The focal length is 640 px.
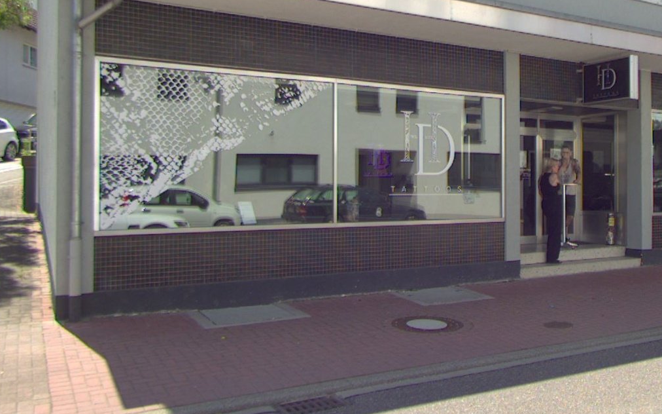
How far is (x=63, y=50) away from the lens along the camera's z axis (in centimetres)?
700

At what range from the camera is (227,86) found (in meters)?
7.86

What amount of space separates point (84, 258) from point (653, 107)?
951 cm

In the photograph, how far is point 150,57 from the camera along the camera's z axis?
7440 mm

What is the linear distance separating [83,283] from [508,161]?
599 centimetres

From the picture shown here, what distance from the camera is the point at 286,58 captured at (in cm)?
815

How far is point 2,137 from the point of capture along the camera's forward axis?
22.3 meters

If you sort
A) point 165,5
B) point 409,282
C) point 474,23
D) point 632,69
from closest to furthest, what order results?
point 165,5, point 474,23, point 409,282, point 632,69

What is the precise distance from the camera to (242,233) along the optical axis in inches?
314

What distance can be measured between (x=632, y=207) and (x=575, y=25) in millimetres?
3842

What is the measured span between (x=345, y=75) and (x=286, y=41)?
2.82 ft

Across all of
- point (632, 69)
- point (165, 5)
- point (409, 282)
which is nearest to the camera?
point (165, 5)

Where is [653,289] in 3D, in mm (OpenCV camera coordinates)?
(4541, 1131, 8652)

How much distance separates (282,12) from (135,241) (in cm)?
309

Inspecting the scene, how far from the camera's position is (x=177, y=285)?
300 inches

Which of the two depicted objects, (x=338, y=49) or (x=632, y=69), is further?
(x=632, y=69)

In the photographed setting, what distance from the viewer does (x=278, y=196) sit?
15678 millimetres

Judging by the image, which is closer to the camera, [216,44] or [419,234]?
[216,44]

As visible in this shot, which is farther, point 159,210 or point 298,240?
point 159,210

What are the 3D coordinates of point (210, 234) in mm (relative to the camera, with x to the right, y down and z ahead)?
(-1390, 306, 7858)

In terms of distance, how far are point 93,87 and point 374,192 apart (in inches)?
357

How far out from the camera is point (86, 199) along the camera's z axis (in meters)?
7.26

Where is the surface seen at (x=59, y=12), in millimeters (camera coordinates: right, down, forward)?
(-2799, -1955, 7072)
